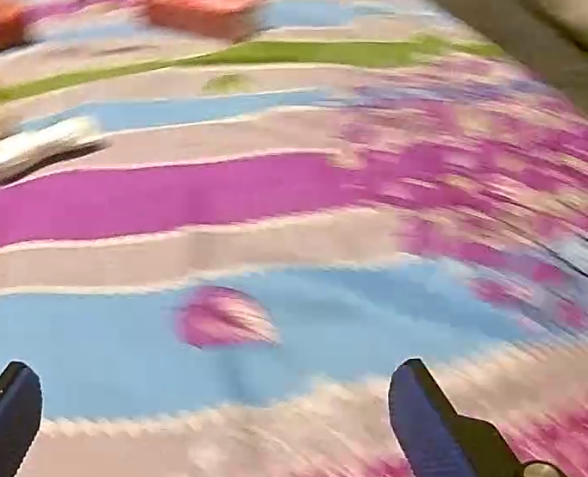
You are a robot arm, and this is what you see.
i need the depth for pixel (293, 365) 23.8 centimeters.
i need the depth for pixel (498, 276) 28.9 centimeters.
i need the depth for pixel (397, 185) 34.5 centimeters.
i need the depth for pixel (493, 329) 26.1 centimeters.
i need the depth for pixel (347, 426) 21.8 centimeters.
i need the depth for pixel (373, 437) 21.6 centimeters.
